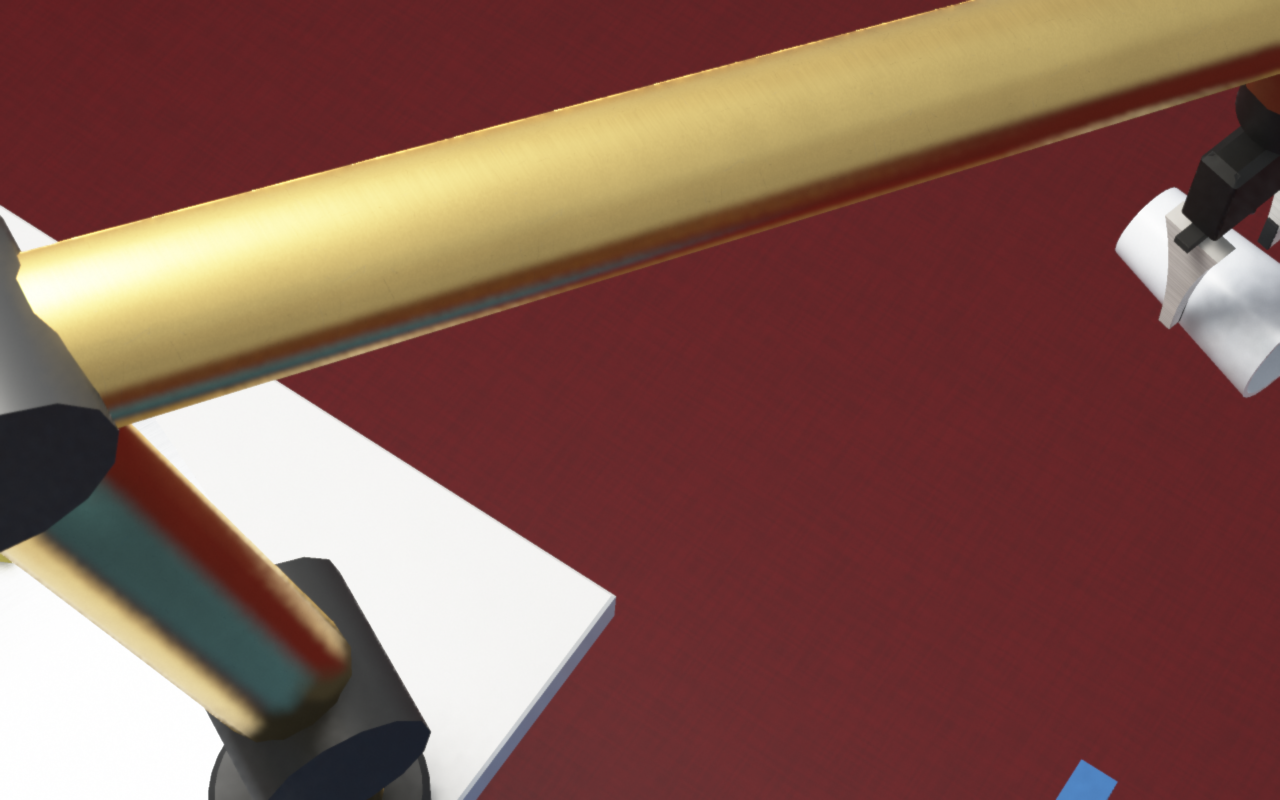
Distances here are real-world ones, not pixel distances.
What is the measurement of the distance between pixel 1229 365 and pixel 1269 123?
188mm

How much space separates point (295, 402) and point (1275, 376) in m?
0.54

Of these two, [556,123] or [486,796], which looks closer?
[556,123]

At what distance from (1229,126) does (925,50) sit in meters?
1.64

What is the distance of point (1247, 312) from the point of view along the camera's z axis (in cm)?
142.8

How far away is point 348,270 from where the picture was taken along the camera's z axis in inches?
36.72

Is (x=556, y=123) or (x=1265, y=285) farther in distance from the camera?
(x=1265, y=285)

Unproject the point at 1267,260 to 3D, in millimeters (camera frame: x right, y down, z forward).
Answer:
(333, -74, 1446)

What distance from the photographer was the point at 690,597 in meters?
2.37

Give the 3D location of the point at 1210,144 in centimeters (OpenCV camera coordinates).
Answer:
(55.0, -24.6, 262.6)

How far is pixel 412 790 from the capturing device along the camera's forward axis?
137.8cm

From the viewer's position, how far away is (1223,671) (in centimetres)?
236.1

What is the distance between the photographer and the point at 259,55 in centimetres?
262.7

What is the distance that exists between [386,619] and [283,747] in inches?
9.94

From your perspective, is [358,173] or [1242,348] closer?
[358,173]

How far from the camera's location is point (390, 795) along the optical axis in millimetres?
1377

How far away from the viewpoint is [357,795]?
127.3cm
